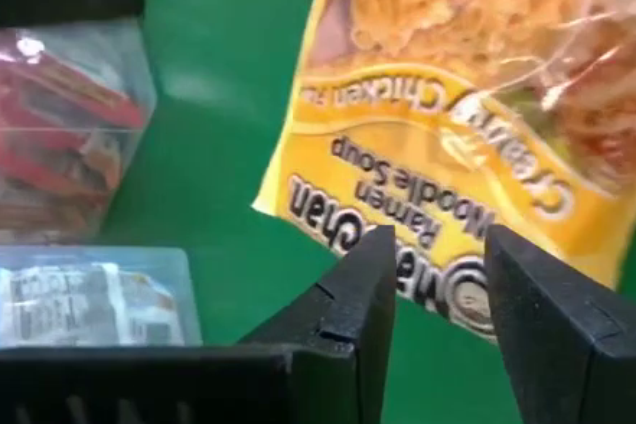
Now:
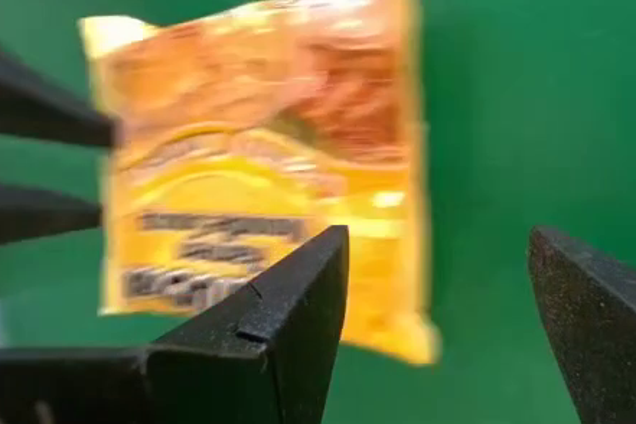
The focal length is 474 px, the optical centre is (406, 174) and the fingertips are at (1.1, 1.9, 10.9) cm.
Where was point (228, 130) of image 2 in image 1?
[456, 86]
